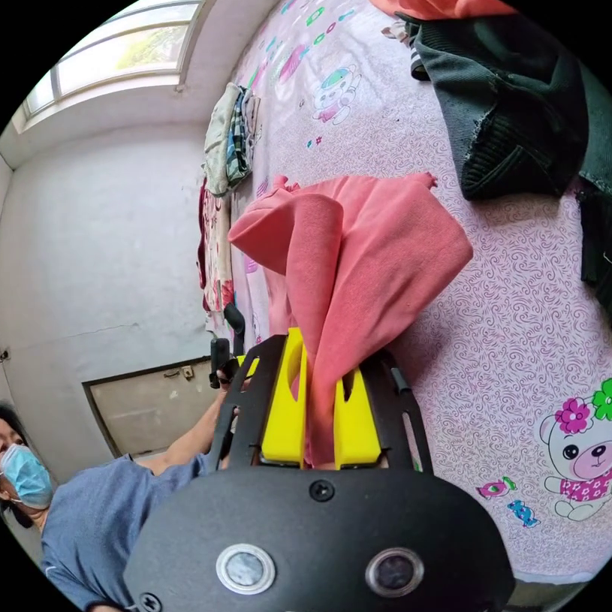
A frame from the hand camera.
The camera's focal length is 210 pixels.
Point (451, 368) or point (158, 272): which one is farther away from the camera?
point (158, 272)

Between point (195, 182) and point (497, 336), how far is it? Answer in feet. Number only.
9.0

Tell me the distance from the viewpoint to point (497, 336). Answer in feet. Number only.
0.5

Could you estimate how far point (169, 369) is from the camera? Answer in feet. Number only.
6.5

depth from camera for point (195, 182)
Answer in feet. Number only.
6.6

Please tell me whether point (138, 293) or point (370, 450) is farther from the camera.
point (138, 293)

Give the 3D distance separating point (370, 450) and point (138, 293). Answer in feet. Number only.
8.0

